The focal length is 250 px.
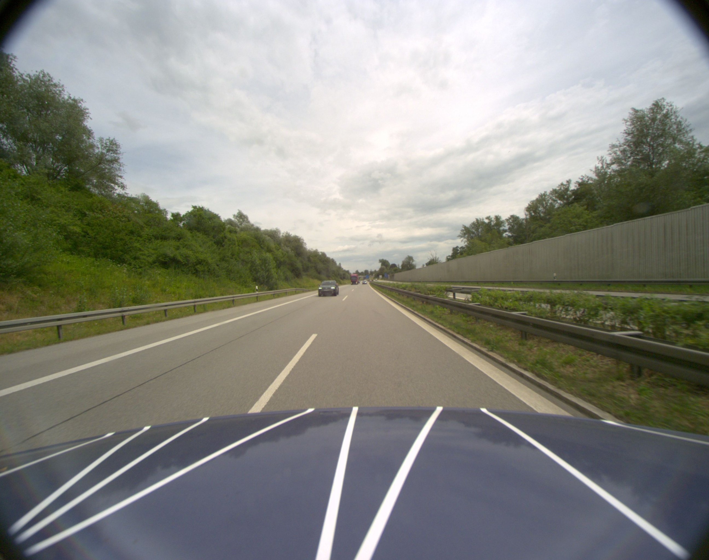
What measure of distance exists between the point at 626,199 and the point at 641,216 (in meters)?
1.71

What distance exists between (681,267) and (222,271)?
35.2 metres

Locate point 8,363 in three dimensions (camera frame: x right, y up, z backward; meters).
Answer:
(-8.04, -1.86, -5.76)

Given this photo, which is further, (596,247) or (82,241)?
(596,247)

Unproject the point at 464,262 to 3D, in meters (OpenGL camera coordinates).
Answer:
(18.68, 3.50, -42.85)

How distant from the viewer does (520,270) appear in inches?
1107

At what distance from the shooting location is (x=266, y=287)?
108 feet

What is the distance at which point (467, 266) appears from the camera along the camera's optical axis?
41.6m

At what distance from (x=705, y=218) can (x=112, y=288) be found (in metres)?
33.0

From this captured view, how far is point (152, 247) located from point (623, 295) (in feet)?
105

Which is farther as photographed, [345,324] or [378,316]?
[378,316]

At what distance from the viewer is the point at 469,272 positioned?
4093 cm

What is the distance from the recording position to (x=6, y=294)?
10274 millimetres

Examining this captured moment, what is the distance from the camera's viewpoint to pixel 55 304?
37.3ft

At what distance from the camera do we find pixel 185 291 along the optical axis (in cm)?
1900

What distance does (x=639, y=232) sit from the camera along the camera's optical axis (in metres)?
16.2

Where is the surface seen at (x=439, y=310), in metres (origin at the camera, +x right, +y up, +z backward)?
(3.55, -1.19, -10.54)

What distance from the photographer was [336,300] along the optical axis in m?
20.2

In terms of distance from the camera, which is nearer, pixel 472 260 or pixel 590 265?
pixel 590 265

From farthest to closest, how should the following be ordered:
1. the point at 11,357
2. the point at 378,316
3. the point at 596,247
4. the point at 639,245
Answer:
the point at 596,247, the point at 639,245, the point at 378,316, the point at 11,357

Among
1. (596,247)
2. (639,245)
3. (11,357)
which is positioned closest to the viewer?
(11,357)

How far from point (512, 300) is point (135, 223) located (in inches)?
984

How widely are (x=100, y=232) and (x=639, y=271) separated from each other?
1413 inches
